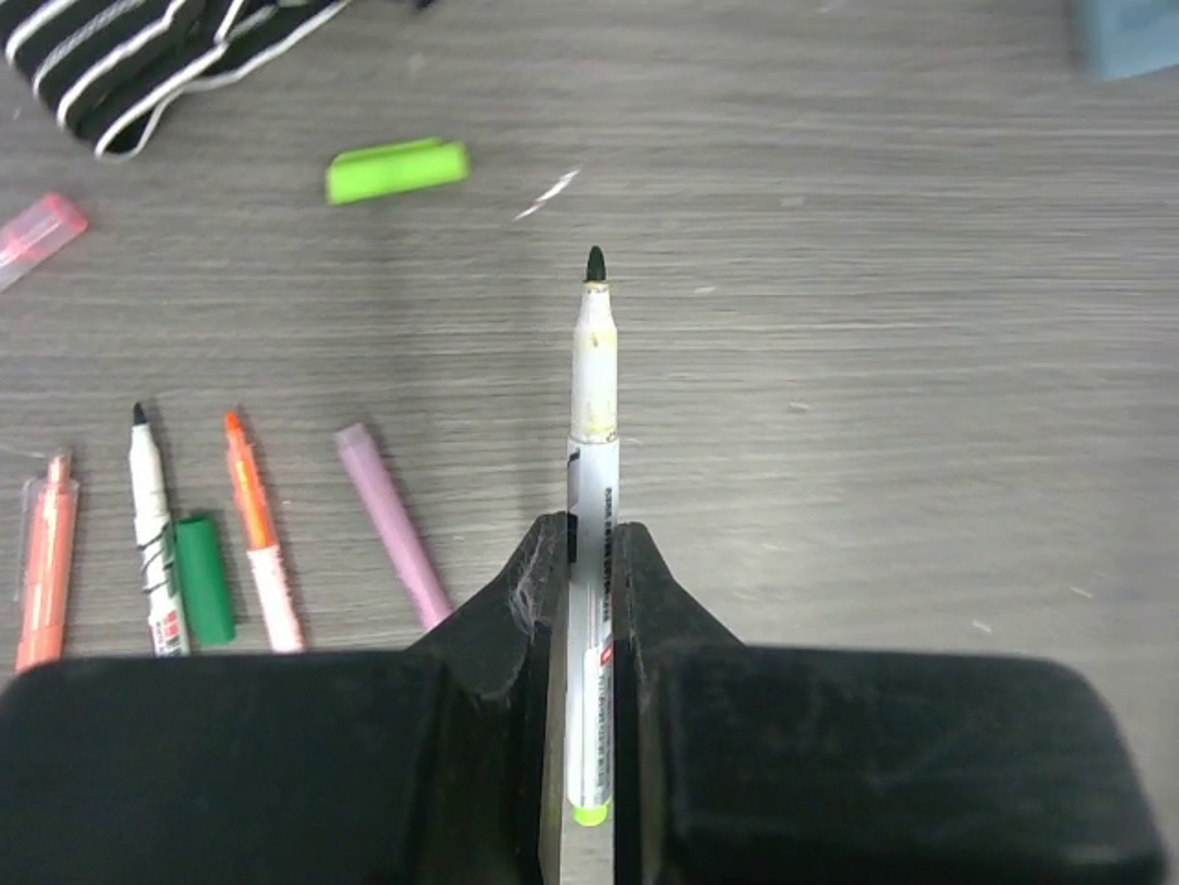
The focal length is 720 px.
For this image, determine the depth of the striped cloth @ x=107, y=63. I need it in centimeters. About 19.2 centimeters
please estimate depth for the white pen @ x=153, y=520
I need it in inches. About 8.9 inches
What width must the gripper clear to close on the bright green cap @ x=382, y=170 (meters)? About 0.015 meters
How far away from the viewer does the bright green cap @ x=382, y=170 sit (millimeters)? About 216 millimeters
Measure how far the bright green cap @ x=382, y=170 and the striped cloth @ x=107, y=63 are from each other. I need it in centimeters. About 7.4 centimeters
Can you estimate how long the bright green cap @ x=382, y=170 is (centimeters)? About 4.2 centimeters
